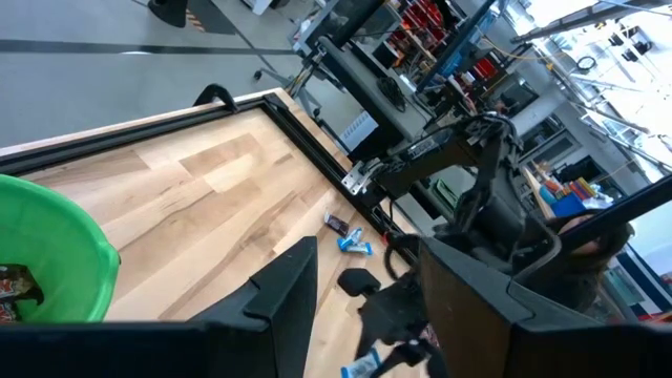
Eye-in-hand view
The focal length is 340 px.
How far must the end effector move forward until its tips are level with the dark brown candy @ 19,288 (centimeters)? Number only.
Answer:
15
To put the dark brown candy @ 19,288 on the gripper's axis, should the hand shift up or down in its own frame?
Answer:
down
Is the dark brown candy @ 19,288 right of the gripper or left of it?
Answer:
left
